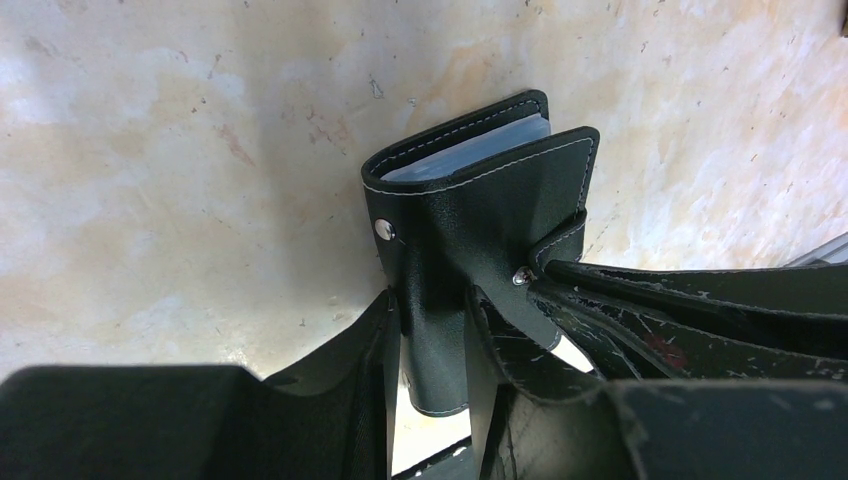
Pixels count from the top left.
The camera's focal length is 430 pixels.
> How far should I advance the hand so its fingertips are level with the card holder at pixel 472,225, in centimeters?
0.6
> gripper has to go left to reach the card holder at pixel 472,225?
no
